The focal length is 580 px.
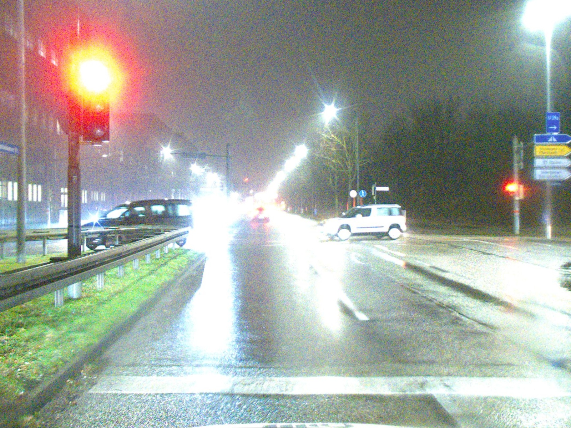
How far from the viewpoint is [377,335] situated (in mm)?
7402

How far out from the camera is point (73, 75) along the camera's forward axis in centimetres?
854

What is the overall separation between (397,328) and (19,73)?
10170mm

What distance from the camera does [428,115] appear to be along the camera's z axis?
69798mm

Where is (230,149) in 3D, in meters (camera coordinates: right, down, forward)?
(-4.38, -4.84, 45.50)

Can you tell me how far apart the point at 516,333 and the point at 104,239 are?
653 inches

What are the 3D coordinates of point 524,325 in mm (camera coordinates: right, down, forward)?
(3287, 1464, 7981)

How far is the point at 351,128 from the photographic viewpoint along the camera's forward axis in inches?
2216

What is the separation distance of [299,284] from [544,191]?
4569 cm

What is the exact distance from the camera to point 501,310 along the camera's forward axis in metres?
9.19

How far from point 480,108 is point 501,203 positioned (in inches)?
405

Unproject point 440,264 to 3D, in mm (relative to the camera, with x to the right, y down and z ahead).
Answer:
(4357, 1341, 16256)

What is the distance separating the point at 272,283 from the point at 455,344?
5745mm

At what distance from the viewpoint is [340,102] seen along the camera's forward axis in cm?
5892

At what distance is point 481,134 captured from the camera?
54883mm

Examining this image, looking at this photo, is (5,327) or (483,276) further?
(483,276)

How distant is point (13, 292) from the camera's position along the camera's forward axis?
523 centimetres

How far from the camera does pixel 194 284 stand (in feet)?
38.6

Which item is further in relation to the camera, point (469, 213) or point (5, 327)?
point (469, 213)

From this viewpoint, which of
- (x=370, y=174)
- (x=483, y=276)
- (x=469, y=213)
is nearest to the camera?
(x=483, y=276)

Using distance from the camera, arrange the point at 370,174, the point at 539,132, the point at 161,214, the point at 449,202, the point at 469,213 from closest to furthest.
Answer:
1. the point at 161,214
2. the point at 539,132
3. the point at 370,174
4. the point at 469,213
5. the point at 449,202

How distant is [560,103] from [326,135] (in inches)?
1305

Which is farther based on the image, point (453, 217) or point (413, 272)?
point (453, 217)
